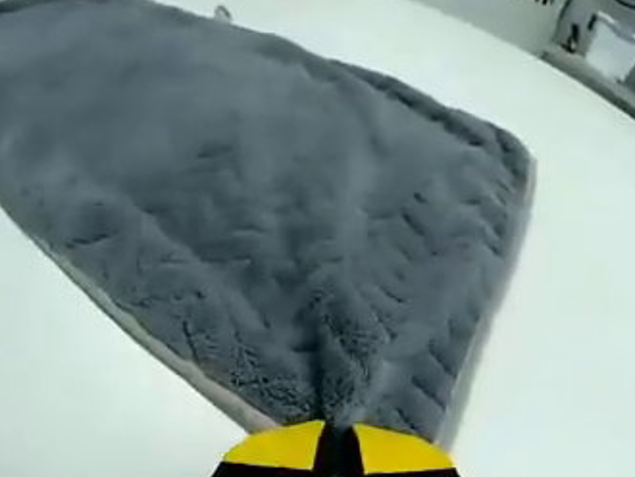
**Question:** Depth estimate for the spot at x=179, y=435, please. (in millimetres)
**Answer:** roughly 115 mm

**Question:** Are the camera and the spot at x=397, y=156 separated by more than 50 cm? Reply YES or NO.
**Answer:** NO

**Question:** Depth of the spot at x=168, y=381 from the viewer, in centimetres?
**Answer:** roughly 12.8 cm

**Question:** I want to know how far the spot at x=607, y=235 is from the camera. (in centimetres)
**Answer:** roughly 27.0 cm

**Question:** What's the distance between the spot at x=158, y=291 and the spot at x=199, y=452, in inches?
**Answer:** roughly 2.5 in

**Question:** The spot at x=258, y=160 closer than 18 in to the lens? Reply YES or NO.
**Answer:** YES

